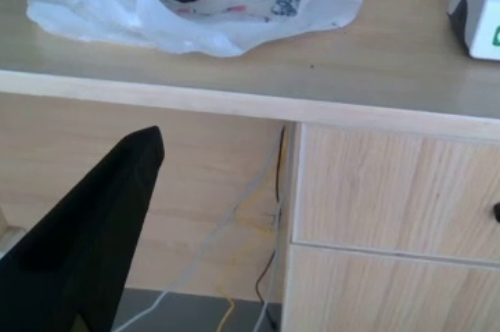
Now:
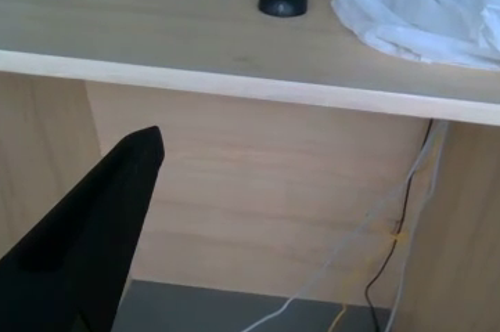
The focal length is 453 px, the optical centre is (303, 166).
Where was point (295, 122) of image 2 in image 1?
[153, 113]
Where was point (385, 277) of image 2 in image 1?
[274, 272]
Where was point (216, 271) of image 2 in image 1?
hidden
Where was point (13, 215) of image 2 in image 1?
out of view
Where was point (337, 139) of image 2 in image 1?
[197, 130]
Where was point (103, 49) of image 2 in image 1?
out of view
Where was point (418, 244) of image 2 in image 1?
hidden
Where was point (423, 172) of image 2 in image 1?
[285, 164]
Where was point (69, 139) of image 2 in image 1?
out of view
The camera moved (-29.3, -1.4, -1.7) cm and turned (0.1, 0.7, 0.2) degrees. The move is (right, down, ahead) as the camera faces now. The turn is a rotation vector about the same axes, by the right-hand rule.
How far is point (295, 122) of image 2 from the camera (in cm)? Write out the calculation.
Same point in image 1: (153, 113)
Lens distortion: small
Corrected for the turn = (153, 113) rotated by (-0.1, -0.7, -0.2) degrees = (147, 114)
Shift in x = 147 - 295 = -148 px
Pixels from centre = 147 - 303 = -156 px
Depth = (focal length * move right - pixels from centre * move ahead) / shift = (453 * (-29.3) - (-156) * (-1.7)) / (-148) = (-13272.9 - 265.2) / (-148) = -13538.1 / (-148) = 91.5 cm
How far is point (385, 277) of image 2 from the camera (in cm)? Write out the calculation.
Same point in image 1: (274, 272)
Lens distortion: small
Corrected for the turn = (274, 272) rotated by (-0.1, -0.7, -0.2) degrees = (269, 273)
Shift in x = 269 - 385 = -116 px
Pixels from centre = 269 - 303 = -34 px
Depth = (focal length * move right - pixels from centre * move ahead) / shift = (453 * (-29.3) - (-34) * (-1.7)) / (-116) = (-13272.9 - 57.8) / (-116) = -13330.7 / (-116) = 114.9 cm
